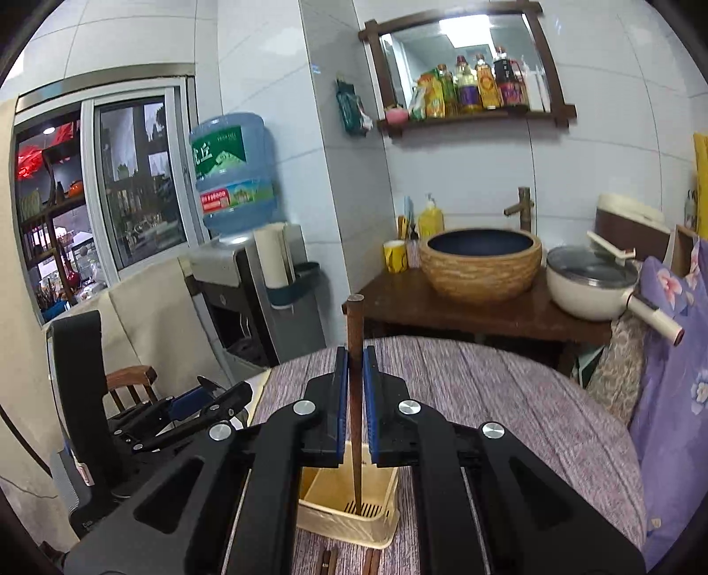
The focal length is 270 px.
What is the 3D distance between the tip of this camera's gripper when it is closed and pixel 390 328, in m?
0.71

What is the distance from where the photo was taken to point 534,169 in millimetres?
749

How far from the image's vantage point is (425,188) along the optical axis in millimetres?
1006

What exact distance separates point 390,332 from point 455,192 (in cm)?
58.3

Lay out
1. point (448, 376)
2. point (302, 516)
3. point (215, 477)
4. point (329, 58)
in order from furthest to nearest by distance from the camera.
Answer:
point (329, 58)
point (448, 376)
point (302, 516)
point (215, 477)

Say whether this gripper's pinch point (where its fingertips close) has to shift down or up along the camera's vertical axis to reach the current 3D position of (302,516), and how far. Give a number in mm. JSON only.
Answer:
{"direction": "down", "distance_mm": 191}

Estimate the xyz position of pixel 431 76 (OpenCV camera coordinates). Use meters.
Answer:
(0.273, -0.744, 0.729)

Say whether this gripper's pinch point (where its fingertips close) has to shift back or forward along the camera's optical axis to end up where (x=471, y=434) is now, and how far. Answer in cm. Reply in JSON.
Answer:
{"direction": "back", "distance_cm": 6.4}

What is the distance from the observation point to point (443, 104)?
75.4 cm

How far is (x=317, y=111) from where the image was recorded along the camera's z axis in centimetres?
68.6

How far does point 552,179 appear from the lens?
0.72 metres

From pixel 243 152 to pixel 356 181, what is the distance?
38.7 centimetres

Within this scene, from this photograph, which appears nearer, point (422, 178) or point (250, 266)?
point (250, 266)

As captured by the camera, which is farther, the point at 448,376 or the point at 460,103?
the point at 460,103

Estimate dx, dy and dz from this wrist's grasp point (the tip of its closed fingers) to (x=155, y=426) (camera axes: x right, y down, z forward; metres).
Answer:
(-0.150, 0.068, 0.013)

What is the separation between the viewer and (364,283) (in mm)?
961

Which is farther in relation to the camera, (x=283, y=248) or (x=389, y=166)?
(x=389, y=166)

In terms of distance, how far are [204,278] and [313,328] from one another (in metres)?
0.44

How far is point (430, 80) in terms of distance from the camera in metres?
0.74

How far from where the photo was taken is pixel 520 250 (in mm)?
750

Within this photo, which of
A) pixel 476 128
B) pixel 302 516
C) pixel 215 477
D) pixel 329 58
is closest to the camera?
pixel 215 477

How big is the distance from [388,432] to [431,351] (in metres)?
0.51

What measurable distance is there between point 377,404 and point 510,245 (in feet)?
2.90

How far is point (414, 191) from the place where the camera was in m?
1.04

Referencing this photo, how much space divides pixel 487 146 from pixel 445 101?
0.22m

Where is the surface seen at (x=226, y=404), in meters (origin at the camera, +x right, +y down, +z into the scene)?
(-0.088, 0.081, 0.159)

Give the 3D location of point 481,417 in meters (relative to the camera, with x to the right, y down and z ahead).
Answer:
(0.200, 0.209, 0.361)
